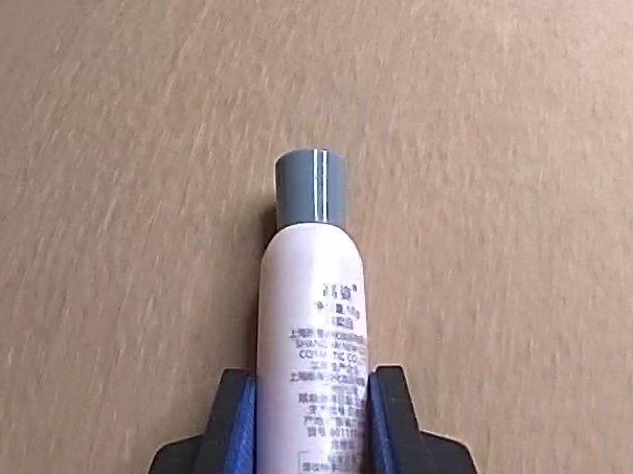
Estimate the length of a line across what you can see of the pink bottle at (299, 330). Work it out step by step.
Actual size ~ 2.0 cm
Edge pixels: (257, 330), (367, 330)
Apparent size = 367 - 257 = 110 px
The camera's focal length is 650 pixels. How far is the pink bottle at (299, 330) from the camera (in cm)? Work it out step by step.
Depth = focal length * actual size / apparent size = 650 * 2.0 / 110 = 11.8 cm
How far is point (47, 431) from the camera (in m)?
0.129
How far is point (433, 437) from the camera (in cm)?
10.0
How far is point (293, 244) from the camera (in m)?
0.123
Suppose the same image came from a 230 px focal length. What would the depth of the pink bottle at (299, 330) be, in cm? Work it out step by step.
Depth = focal length * actual size / apparent size = 230 * 2.0 / 110 = 4.2 cm
